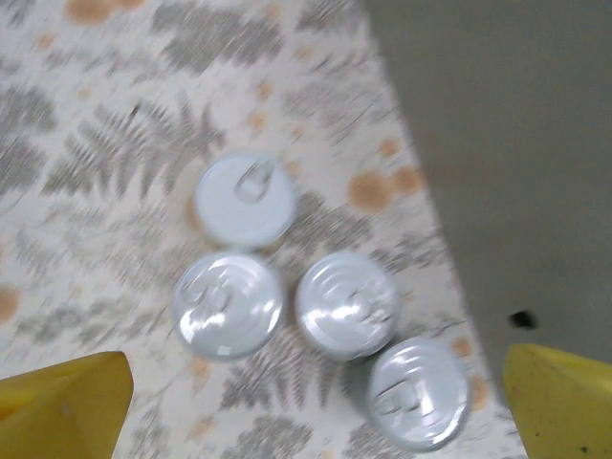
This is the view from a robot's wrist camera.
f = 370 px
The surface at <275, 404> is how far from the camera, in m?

0.294m

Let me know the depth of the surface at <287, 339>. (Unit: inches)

12.2in

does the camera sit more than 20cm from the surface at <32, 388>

Nope

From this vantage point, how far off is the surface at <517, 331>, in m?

0.279m

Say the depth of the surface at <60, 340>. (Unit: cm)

28.3cm

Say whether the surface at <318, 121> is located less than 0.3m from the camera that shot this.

Nope

